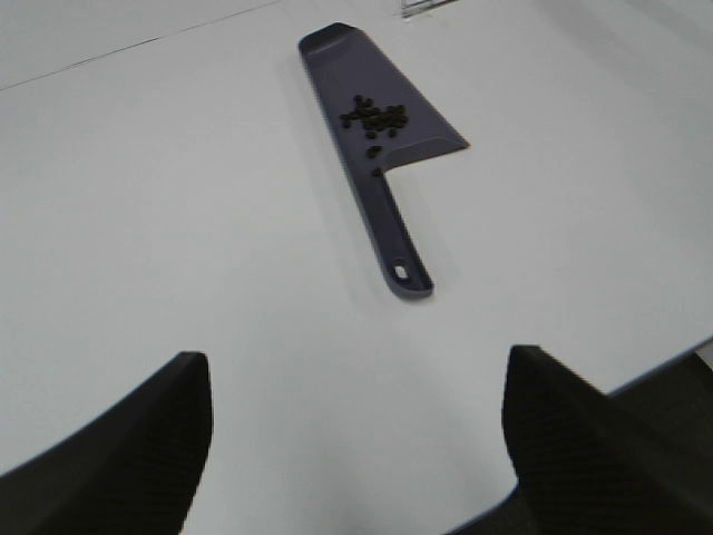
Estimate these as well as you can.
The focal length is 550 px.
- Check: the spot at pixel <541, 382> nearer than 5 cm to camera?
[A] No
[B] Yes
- [A] No
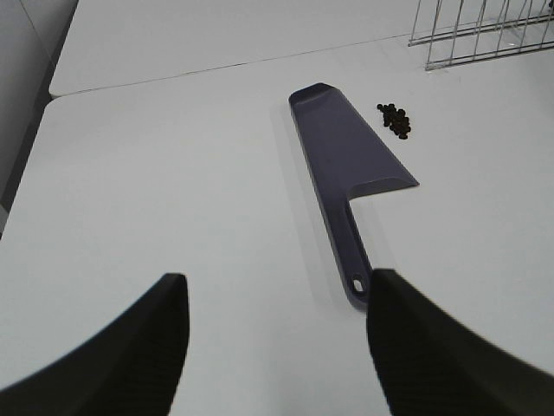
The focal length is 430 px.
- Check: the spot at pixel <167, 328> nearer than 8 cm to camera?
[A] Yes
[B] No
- [B] No
